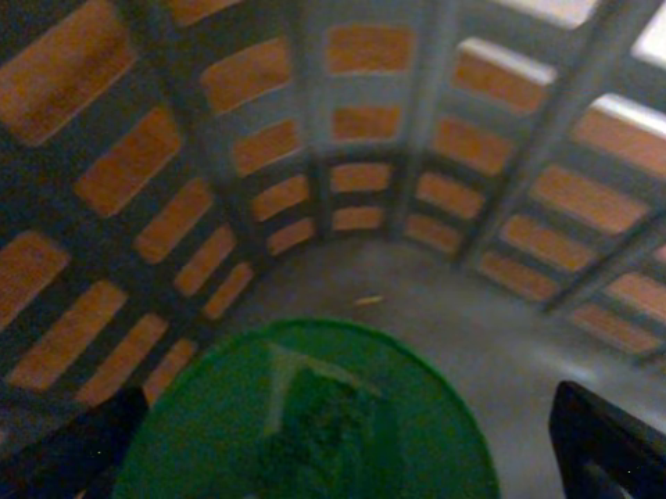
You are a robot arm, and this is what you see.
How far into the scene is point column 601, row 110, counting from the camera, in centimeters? 8.7 cm.
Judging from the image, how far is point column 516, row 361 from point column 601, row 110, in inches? 3.9 in.
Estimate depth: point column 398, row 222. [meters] 0.157 m.
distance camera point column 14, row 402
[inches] 3.8 in.
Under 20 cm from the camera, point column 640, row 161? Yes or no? Yes.
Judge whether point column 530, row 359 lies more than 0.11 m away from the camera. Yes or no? Yes.
